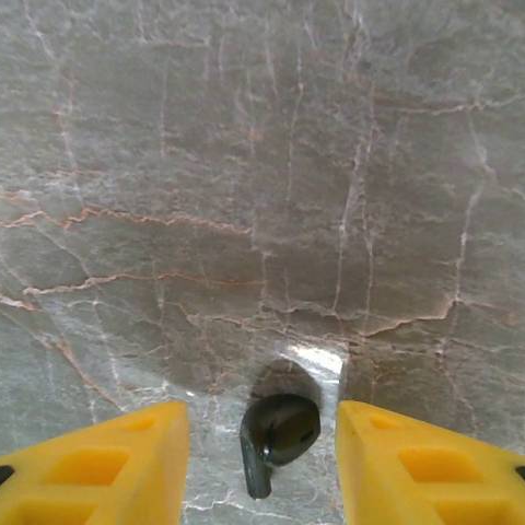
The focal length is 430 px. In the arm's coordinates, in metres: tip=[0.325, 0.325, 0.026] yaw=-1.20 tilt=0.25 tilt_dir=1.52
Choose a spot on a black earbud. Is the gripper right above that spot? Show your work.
Black earbud: at (281, 427)
Spot straight below the gripper: (262, 419)
Gap right in the image ≈ 0.004 m
Gap up in the image ≈ 0.000 m
Image right, in the arm's axes = (cos(yaw), sin(yaw)) = (cos(-1.20), sin(-1.20)) = (0.362, -0.932)
Image up, in the arm's axes = (-sin(yaw), cos(yaw)) = (0.932, 0.362)
Move = gap right × image right + gap up × image up = 0.004 × (0.362, -0.932) + 0.000 × (0.932, 0.362) = (0.001, -0.004) m
Goal = tip + move = (0.325, 0.325) + (0.001, -0.004) = (0.326, 0.321) m
Length of the move = √(0.001² + (-0.004)²) = 0.004 m
Lined up (within 0.02 m)? 0.004 < 0.02, so yes
